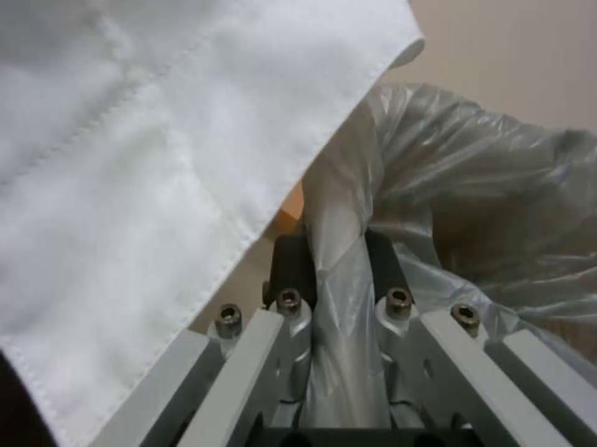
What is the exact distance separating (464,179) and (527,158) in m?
0.03

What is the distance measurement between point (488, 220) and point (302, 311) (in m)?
0.10

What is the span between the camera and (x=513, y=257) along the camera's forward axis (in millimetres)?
143

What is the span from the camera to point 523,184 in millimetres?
127

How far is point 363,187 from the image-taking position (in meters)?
0.11

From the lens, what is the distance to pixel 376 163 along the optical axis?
0.358 ft

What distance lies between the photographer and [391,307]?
0.288 ft

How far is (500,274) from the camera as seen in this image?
0.14m

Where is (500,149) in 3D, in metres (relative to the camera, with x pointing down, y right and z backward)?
(-0.021, 0.079, -0.118)

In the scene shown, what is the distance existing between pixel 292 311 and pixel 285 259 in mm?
22

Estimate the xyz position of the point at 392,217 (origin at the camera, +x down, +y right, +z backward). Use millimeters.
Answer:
(-2, 43, -140)

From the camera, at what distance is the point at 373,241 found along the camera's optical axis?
114 millimetres

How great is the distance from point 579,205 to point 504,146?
41mm

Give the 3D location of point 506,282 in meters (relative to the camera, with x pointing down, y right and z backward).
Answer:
(0.022, 0.099, -0.144)

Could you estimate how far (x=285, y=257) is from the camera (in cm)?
11.0

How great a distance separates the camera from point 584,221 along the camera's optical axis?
0.419 ft

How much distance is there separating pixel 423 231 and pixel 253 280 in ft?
0.73
